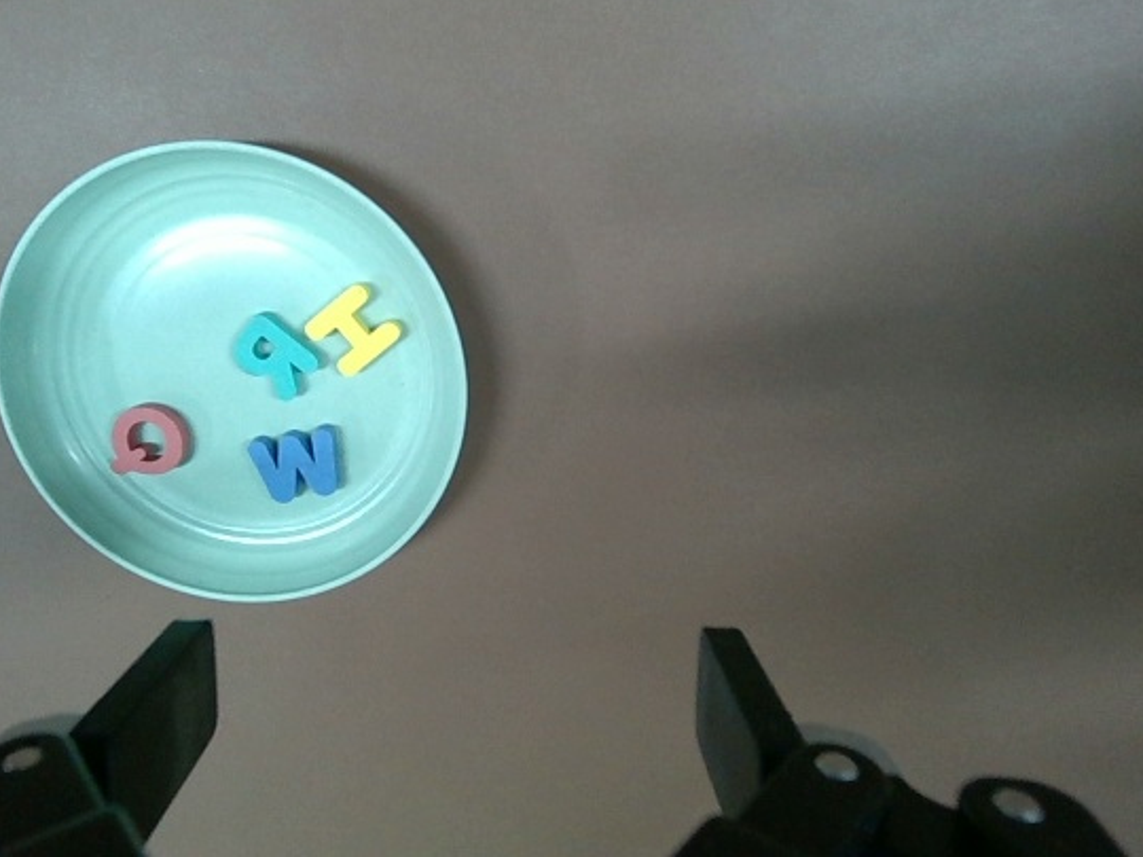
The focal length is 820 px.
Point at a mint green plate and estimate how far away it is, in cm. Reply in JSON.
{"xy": [138, 276], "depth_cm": 35.0}
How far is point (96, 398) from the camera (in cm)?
36.2
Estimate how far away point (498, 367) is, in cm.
36.1
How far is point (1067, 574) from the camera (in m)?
0.385
